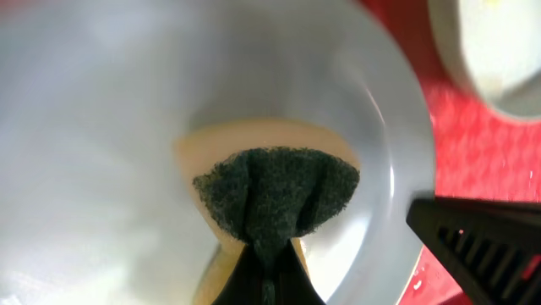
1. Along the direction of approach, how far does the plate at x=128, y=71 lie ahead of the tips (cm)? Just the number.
2.0
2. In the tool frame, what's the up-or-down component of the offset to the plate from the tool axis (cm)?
up 5.7
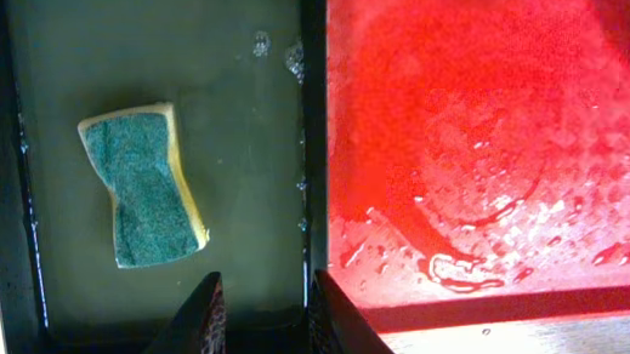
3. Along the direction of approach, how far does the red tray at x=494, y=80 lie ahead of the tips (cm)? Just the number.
19.1
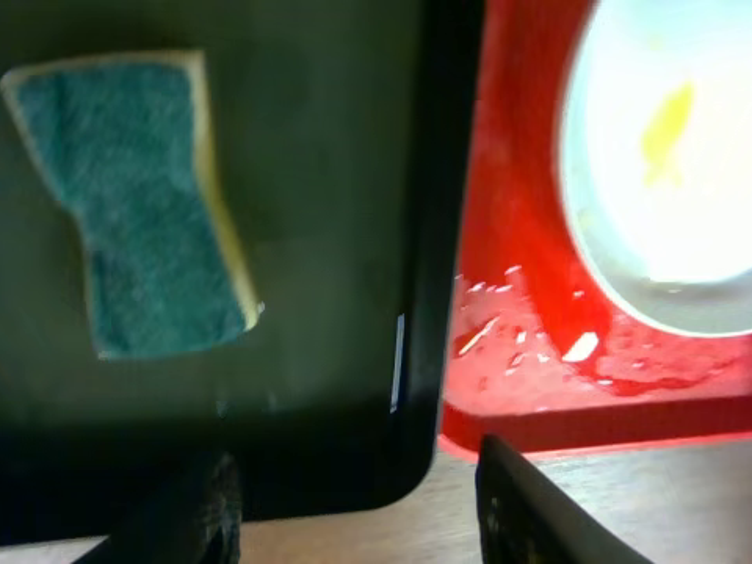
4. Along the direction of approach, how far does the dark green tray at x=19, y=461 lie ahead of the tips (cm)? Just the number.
8.0
